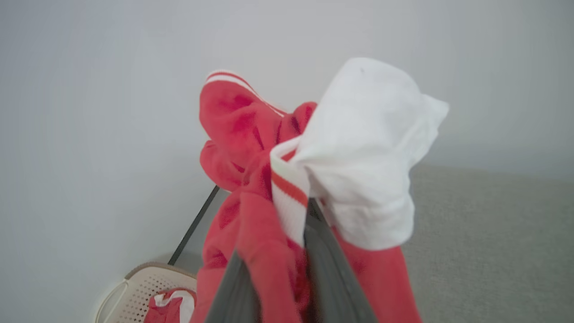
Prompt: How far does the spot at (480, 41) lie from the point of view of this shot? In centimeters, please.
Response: The camera is 29 cm from the spot at (480, 41).

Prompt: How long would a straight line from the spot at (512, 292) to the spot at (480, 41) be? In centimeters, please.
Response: Around 32 cm, point to point.

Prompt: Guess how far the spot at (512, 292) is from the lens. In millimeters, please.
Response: About 207 mm from the camera.

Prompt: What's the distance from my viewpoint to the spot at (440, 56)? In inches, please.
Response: The camera is 13 in from the spot at (440, 56).

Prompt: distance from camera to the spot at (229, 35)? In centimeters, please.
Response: The spot at (229, 35) sits about 43 cm away.

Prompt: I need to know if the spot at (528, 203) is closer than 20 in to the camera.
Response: yep

